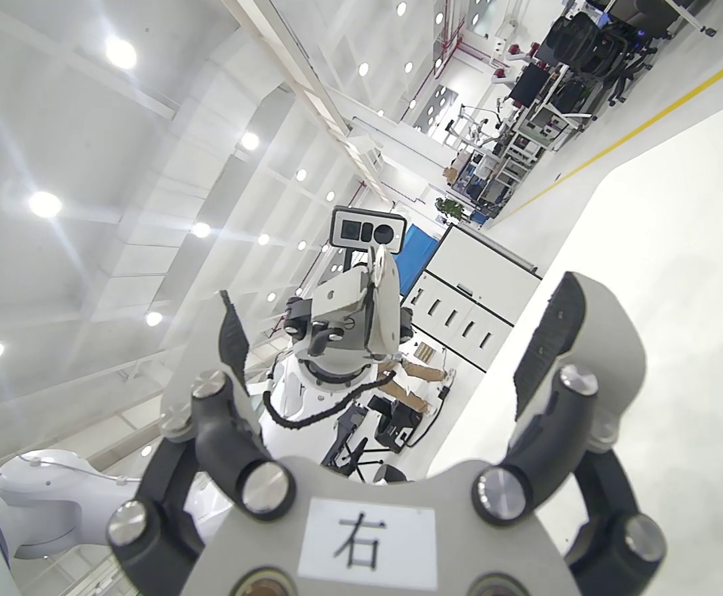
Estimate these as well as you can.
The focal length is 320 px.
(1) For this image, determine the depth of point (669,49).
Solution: 2.441 m.
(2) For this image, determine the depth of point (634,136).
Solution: 2.301 m.
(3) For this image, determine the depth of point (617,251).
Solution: 0.341 m.
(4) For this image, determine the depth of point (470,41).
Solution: 5.488 m.
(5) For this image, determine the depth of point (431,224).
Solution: 6.098 m.
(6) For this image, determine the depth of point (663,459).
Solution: 0.178 m.
